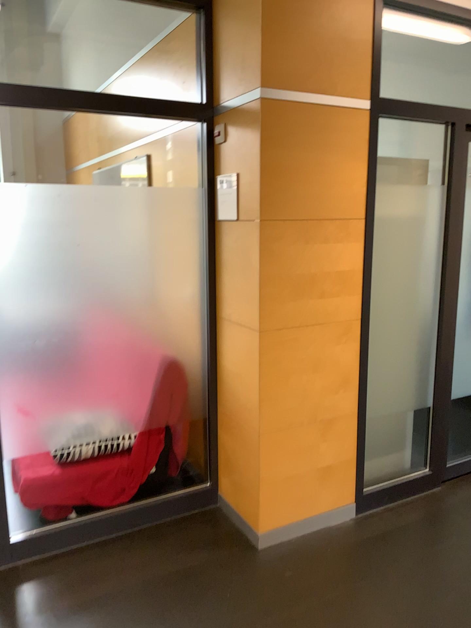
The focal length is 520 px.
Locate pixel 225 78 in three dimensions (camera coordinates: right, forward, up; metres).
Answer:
(-0.04, 2.37, 1.04)

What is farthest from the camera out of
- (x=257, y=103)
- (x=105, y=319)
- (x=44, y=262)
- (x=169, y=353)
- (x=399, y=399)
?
(x=399, y=399)

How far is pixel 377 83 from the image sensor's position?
2527mm

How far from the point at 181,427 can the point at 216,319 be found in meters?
0.64

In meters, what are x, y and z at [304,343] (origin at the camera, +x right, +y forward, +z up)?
(0.33, 2.49, -0.17)

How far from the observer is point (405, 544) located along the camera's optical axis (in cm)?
256

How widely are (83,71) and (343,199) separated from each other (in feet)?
8.54

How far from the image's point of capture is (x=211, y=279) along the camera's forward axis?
9.03 ft

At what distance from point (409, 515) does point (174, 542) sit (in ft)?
4.13

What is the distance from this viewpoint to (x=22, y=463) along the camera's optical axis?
2.51 m

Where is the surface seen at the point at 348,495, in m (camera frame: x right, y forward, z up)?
(0.61, 2.78, -1.01)

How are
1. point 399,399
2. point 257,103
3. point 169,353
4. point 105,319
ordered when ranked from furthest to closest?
point 399,399 → point 169,353 → point 105,319 → point 257,103

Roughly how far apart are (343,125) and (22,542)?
2462 mm

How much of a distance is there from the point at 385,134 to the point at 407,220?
492 mm

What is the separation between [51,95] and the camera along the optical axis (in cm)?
224

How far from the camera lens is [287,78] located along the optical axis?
2225 millimetres

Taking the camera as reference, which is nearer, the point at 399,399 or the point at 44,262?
the point at 44,262

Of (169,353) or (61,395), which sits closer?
(61,395)

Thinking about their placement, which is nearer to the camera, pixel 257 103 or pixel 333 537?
pixel 257 103

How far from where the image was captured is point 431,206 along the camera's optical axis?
9.13ft

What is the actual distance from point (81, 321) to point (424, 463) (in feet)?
7.03

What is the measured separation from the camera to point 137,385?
8.73 ft

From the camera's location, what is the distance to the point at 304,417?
2.56 m
